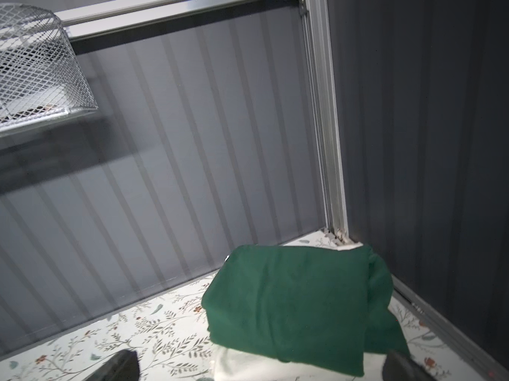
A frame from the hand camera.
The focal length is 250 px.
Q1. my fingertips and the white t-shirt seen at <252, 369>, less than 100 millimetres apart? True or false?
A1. False.

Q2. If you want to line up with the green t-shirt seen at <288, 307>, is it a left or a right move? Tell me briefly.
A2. Right, that's it.

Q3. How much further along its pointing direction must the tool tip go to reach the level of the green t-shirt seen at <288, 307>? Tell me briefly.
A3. Around 186 millimetres forward.

